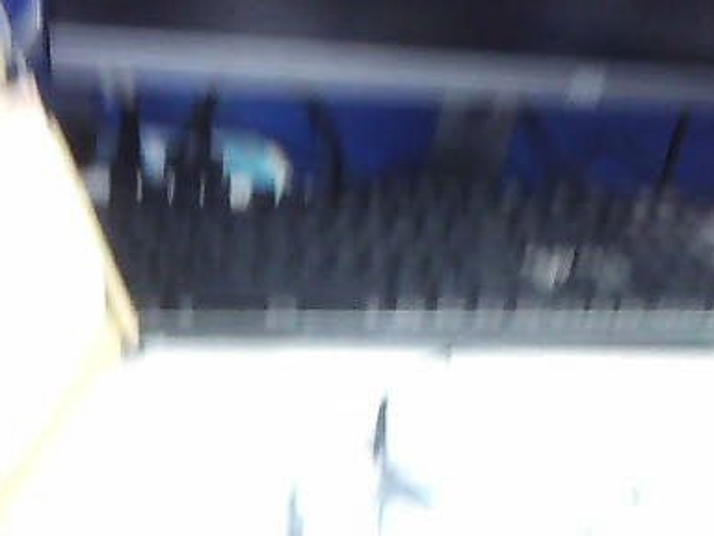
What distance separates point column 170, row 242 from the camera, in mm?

462 millimeters

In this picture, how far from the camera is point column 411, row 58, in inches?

18.3 inches

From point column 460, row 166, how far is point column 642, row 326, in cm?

18.7 centimeters

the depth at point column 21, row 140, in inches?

13.7 inches

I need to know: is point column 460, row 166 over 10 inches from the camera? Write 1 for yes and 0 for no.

1

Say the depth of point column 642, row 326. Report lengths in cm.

49.9 centimeters

